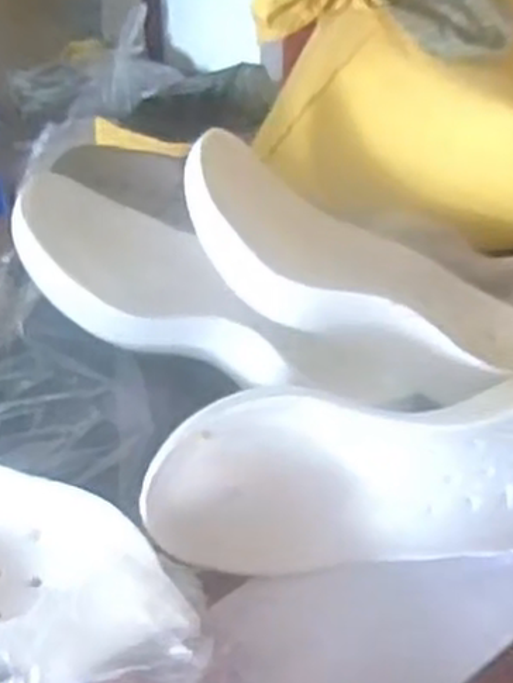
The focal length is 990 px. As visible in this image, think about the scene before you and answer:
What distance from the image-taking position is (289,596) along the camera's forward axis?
594 millimetres

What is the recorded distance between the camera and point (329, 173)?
2.636 ft

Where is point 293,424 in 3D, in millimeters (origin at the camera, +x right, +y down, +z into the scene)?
(21, 49, 570)

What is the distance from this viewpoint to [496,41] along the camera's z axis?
26.81 inches

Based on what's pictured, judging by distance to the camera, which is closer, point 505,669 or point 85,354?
point 505,669

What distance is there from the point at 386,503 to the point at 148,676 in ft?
0.621

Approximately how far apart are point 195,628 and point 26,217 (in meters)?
0.280

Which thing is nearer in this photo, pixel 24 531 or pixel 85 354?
pixel 24 531

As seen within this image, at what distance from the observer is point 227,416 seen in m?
0.554

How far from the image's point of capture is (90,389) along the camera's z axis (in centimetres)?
59.8

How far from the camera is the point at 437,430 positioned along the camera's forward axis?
0.584 metres

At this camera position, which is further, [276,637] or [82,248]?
[82,248]

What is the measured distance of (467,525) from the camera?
59.9 cm

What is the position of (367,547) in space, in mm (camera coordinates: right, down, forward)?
(67, 126, 597)

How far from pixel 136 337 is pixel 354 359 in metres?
0.168

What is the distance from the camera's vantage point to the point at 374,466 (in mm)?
587

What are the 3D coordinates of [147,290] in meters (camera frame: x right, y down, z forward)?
(-0.078, -0.036, 0.701)

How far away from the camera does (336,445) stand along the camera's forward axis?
1.901 feet

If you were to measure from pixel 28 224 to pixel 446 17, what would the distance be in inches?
12.71

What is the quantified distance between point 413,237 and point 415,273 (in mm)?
110

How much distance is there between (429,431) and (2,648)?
0.894 feet
